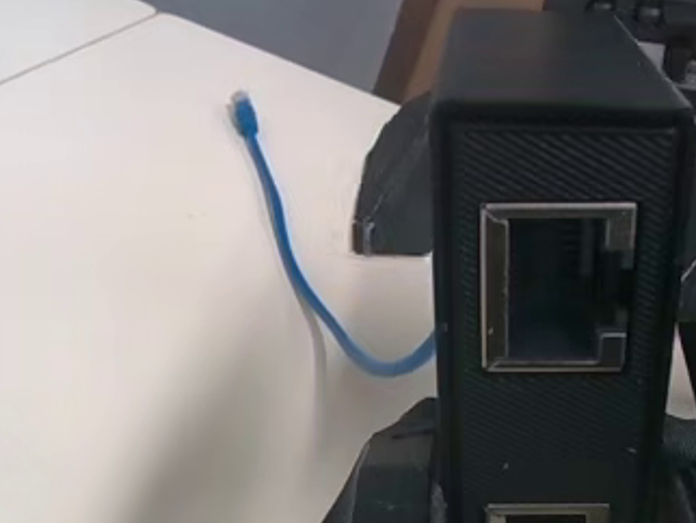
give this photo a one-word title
networking

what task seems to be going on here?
it looks like a network cable is about to be plugged into a port.

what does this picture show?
a black device with a metal-rimmed port is held up close to the camera, with a blue cable lying on a white table behind it.

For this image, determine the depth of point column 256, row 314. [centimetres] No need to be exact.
Point column 256, row 314 sits about 37 centimetres away.

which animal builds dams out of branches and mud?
the beaver

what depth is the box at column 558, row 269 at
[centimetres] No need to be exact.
Approximately 7 centimetres.

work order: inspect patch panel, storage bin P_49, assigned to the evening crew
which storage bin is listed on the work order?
the work order lists storage bin P_49.

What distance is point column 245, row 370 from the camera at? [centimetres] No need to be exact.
Looks like 33 centimetres.

